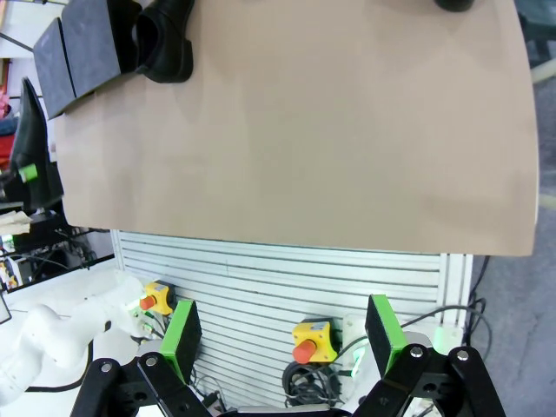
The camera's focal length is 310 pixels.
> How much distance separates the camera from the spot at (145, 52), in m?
About 0.455 meters.
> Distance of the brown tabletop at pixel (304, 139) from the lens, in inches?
About 17.2 inches.
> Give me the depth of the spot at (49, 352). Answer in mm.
About 607 millimeters.
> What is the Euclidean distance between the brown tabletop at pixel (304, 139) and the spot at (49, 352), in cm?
About 79.7 centimeters.
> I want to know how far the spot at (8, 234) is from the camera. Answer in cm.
About 139.0 centimeters.
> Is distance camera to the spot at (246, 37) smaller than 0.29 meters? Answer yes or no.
No.
